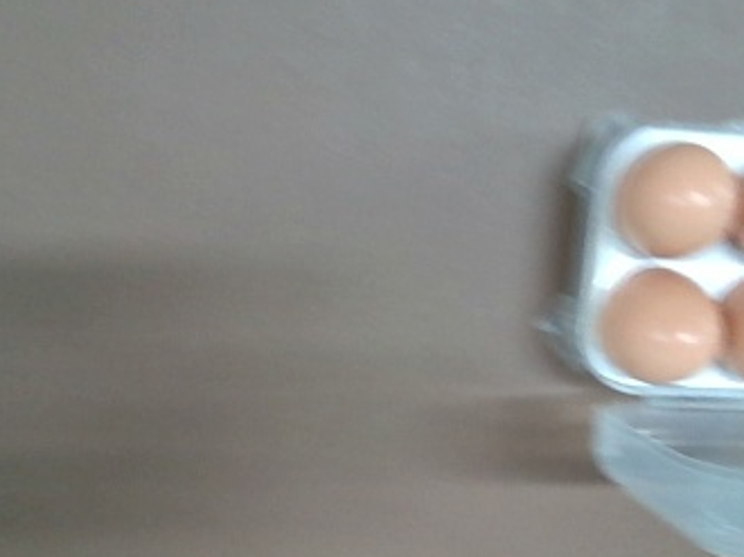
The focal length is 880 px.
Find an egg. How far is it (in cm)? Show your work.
Position in the image: (679, 204)
Opposite edges: (612, 201), (738, 201)
Span in pixels = 738 - 612 = 126 px
Actual span ~ 4.2 cm
Distance = focal length * actual span / span in pixels = 880 * 4.2 / 126 = 29.3 cm
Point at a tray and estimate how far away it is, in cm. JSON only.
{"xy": [594, 253], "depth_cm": 32.2}
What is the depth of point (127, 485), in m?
0.355
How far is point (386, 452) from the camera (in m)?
0.363
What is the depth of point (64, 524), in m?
0.356
